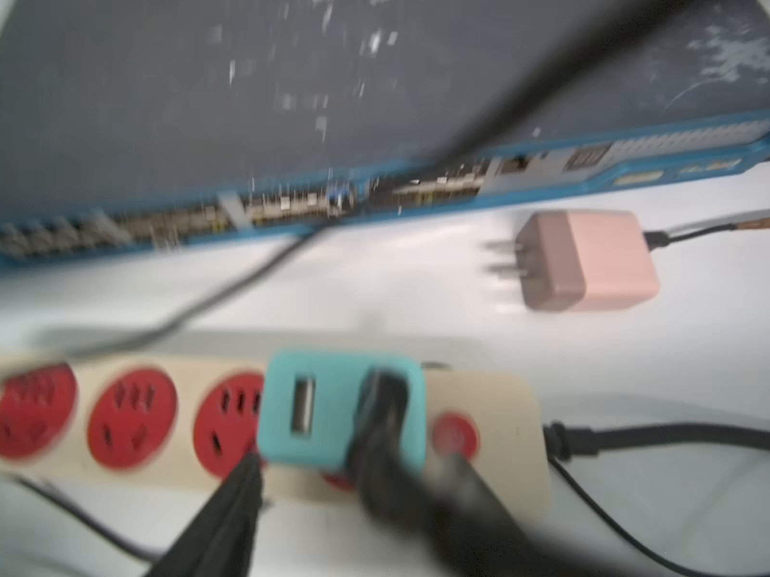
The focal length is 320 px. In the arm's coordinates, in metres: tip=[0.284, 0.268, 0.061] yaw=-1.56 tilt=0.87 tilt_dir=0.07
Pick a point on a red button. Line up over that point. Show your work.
Red button: pixel (453, 436)
Spot straight below the gripper: (352, 468)
Error right in the image: about 0.034 m
Error up in the image: about 0.008 m
Image right, in the arm's axes = (cos(yaw), sin(yaw)) = (cos(-1.56), sin(-1.56)) = (0.011, -1.000)
Image up, in the arm's axes = (-sin(yaw), cos(yaw)) = (1.000, 0.011)
Move = error right * image right + error up * image up = 0.034 * (0.011, -1.000) + 0.008 * (1.000, 0.011) = (0.008, -0.034) m
New position = tip + move = (0.284, 0.268) + (0.008, -0.034) = (0.292, 0.234) m
Distance to move = sqrt(0.008^2 + (-0.034)^2) = 0.035 m
Lined up before the move (within 0.02 m)? 0.035 >= 0.02, so no
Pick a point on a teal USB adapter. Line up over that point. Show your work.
Teal USB adapter: pixel (342, 405)
Spot straight below the gripper: (352, 468)
Error right in the image: about -0.001 m
Error up in the image: about 0.014 m
Image right, in the arm's axes = (cos(yaw), sin(yaw)) = (cos(-1.56), sin(-1.56)) = (0.011, -1.000)
Image up, in the arm's axes = (-sin(yaw), cos(yaw)) = (1.000, 0.011)
Move = error right * image right + error up * image up = -0.001 * (0.011, -1.000) + 0.014 * (1.000, 0.011) = (0.014, 0.001) m
New position = tip + move = (0.284, 0.268) + (0.014, 0.001) = (0.298, 0.269) m
Distance to move = sqrt(0.014^2 + 0.001^2) = 0.014 m
Lined up before the move (within 0.02 m)? 0.014 < 0.02, so yes
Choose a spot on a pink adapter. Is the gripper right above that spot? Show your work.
Pink adapter: pixel (590, 260)
Spot straight below the gripper: (352, 468)
Error right in the image: about 0.101 m
Error up in the image: about 0.074 m
Image right, in the arm's axes = (cos(yaw), sin(yaw)) = (cos(-1.56), sin(-1.56)) = (0.011, -1.000)
Image up, in the arm's axes = (-sin(yaw), cos(yaw)) = (1.000, 0.011)
Move = error right * image right + error up * image up = 0.101 * (0.011, -1.000) + 0.074 * (1.000, 0.011) = (0.075, -0.100) m
New position = tip + move = (0.284, 0.268) + (0.075, -0.100) = (0.359, 0.168) m
Distance to move = sqrt(0.075^2 + (-0.100)^2) = 0.125 m
Lined up (within 0.02 m)? 0.125 >= 0.02, so no
